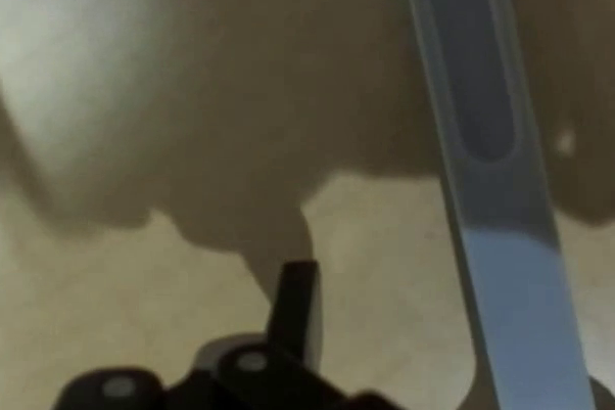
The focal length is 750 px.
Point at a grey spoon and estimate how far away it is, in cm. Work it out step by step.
Location: (509, 256)
Endpoints: (447, 207), (546, 185)
Size in pixels = sqrt((546 - 447)**2 + (207 - 185)**2) = 101 px
True size ~ 2.1 cm
Depth = focal length * true size / size in pixels = 750 * 2.1 / 101 = 15.6 cm
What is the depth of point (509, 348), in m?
0.161
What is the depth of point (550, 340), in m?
0.161
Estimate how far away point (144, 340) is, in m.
0.171
